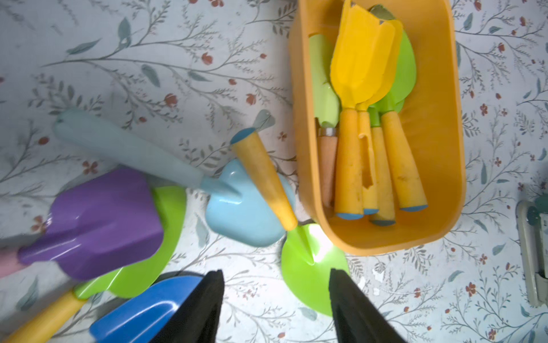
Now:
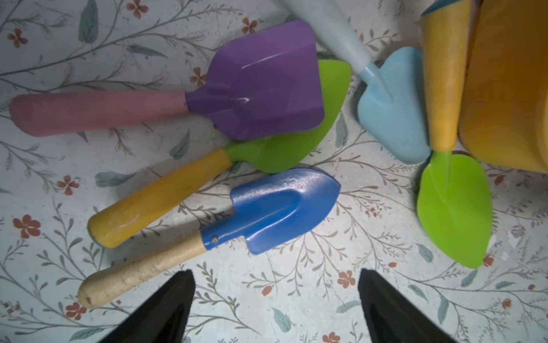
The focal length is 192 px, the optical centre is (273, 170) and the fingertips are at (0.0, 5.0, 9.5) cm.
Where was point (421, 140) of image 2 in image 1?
[276, 221]
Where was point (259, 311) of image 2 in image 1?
out of view
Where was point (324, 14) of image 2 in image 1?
[145, 155]
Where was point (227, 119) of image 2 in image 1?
[73, 259]
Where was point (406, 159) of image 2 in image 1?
[264, 242]
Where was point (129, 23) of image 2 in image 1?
out of view
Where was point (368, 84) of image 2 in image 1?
[211, 193]
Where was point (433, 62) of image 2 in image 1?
[251, 173]
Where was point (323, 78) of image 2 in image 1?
[162, 201]
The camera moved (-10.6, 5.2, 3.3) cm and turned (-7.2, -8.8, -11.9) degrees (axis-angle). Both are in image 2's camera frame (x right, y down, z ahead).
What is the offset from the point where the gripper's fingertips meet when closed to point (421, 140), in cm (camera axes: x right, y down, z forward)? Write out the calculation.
Match in image 1: (276, 221)
Lens distortion: small
With the camera's turn undone = (276, 221) rotated by (7.2, 8.8, 11.9) degrees = (297, 199)
Shift in x = 297 - 421 = -124 px
Pixels from centre = 297 - 273 = 24 px
Depth = (focal length * move right - pixels from centre * move ahead) / shift = (192 * (-10.6) - 24 * 3.3) / (-124) = (-2035.2 - 79.2) / (-124) = -2114.4 / (-124) = 17.1 cm
Right of the camera ~ 13.3 cm
Down from the camera ~ -2.5 cm
From the fingertips = (right, down, depth) - fingertips = (13.3, -2.5, 17.1) - (0.0, 5.0, 9.5) = (13.3, -7.5, 7.6) cm
Between the fingers? no
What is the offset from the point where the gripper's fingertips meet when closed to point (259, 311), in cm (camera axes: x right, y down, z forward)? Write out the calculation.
Match in image 1: out of view, so can't triangulate
Depth ~ 17.9 cm
Right of the camera ~ -1.2 cm
Down from the camera ~ 12.3 cm
From the fingertips = (right, down, depth) - fingertips = (-1.2, 12.3, 17.9) - (0.0, 5.0, 9.5) = (-1.2, 7.3, 8.4) cm
Between the fingers? no
